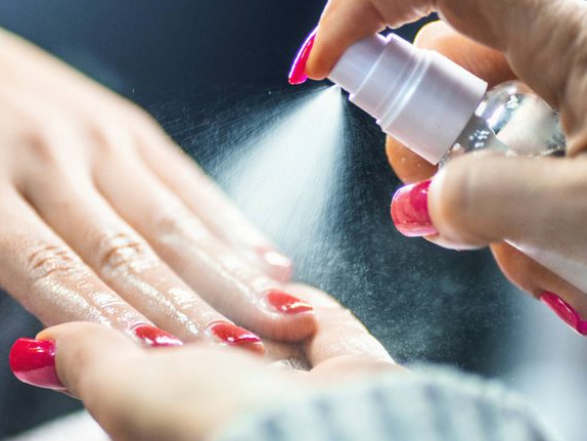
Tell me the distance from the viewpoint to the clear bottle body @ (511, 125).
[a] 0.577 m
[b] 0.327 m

b

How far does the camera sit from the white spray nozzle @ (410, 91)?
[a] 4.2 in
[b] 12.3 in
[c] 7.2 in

b

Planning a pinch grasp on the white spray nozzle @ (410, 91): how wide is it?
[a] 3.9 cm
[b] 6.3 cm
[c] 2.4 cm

c

